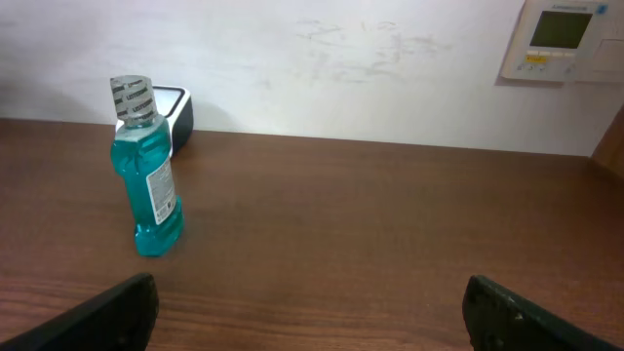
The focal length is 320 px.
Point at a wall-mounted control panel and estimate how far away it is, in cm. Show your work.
Pixel: (560, 39)
Edge pixels: (514, 37), (601, 42)
Size in the image = √((601 − 514)² + (42 − 37)²) = 87 px
Real size ≈ 14.8 cm
Depth = focal length × real size / size in the image = 320 × 14.8 / 87 = 54.4 cm
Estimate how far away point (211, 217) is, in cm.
39.2
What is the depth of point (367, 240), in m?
0.373
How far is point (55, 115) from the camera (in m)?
0.626
